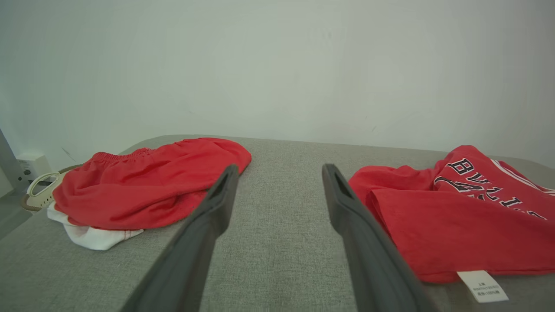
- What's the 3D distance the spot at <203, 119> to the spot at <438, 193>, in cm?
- 60.0 cm.
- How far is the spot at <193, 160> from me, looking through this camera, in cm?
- 31.9 cm.
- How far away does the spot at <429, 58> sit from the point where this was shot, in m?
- 0.538 m.
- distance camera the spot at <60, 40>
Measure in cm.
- 54.1 cm.
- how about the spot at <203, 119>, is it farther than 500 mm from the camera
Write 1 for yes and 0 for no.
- 1
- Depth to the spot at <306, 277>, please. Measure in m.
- 0.194 m.
